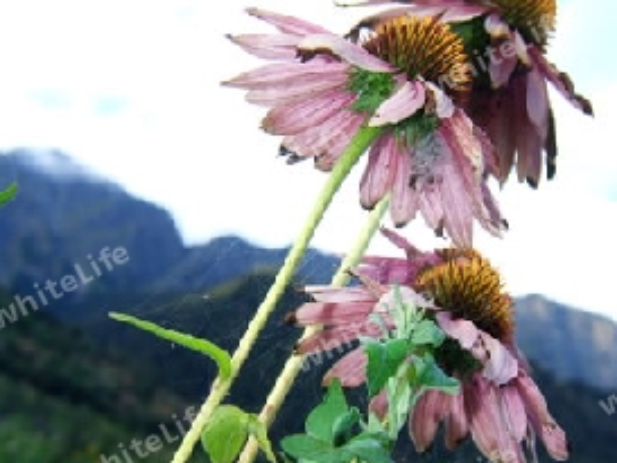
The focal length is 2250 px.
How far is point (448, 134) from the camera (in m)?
0.678
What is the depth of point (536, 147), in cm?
74.6
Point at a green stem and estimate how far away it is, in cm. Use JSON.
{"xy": [193, 437], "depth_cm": 61.2}
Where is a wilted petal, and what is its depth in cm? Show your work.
Location: (543, 418)
Endpoints: (520, 373), (563, 459)
Size in pixels = sqrt((563 - 520)^2 + (459 - 373)^2) = 96 px
Physical size: about 3.0 cm
Distance from the camera = focal length * physical size / size in pixels = 2250 * 3.0 / 96 = 70.3 cm
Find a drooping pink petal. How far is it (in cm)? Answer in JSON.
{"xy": [493, 430], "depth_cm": 70.2}
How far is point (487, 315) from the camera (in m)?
0.704
